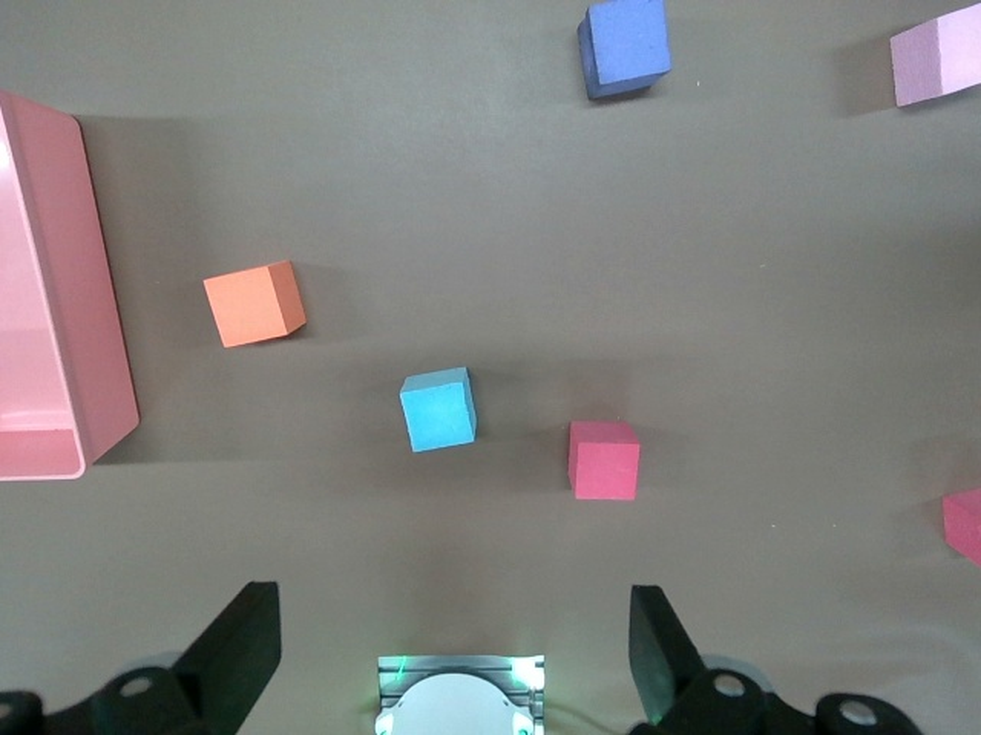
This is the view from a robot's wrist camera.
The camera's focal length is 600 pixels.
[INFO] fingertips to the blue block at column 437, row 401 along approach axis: 0.38 m.
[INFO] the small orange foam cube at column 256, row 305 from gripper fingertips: 0.42 m.
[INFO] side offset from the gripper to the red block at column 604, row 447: Right: 0.11 m.
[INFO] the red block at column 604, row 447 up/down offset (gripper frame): Down: 0.04 m.
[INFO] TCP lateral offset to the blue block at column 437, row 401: Left: 0.04 m.
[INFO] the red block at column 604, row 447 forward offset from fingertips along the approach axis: 0.39 m.
